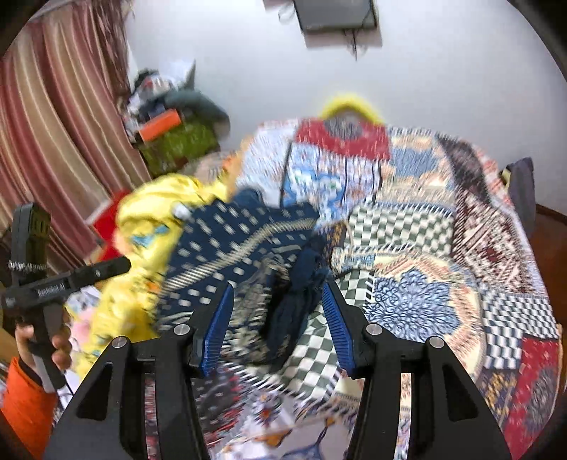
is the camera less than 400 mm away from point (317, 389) yes
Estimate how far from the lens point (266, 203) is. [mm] Roughly 460 mm.
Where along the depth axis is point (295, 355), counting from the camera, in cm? Looks like 22.1 cm.
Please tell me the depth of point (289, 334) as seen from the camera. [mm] I'd say 226 mm.
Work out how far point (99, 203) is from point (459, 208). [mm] I'd say 1834 mm.
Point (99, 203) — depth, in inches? It's 46.0 in away.
